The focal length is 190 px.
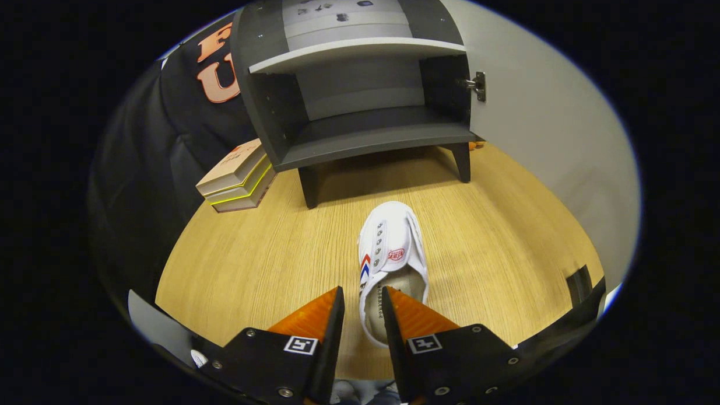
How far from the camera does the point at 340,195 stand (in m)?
0.378

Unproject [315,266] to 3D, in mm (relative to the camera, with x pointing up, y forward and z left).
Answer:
(-106, 259, 65)

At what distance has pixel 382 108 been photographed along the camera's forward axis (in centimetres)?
45.9

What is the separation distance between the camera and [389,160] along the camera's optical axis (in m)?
0.444

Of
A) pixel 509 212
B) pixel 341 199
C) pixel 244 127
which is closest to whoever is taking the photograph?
pixel 509 212

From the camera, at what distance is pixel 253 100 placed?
20.0cm

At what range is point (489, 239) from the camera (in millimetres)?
226

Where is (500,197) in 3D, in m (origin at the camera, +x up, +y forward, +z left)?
(0.014, 0.280, -0.255)

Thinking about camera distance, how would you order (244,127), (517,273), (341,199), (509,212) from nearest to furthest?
1. (517,273)
2. (509,212)
3. (341,199)
4. (244,127)

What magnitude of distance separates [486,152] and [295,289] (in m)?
0.537

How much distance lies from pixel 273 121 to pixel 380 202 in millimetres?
246

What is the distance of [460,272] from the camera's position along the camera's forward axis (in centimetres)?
20.2

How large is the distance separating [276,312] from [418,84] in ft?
2.122

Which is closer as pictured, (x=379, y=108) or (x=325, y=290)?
(x=325, y=290)

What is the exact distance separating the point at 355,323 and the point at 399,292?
0.106 meters

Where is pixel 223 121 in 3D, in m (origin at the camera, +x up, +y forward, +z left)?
(0.385, 0.554, 0.547)

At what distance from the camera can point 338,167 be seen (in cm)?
47.2

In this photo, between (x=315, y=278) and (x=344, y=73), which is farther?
(x=344, y=73)

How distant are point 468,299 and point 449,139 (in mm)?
264

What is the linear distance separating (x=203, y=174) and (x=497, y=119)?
1.064 meters

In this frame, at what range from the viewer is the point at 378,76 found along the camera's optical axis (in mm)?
396

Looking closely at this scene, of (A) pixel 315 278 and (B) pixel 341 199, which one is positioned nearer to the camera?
(A) pixel 315 278

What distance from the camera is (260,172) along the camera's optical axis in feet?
1.438
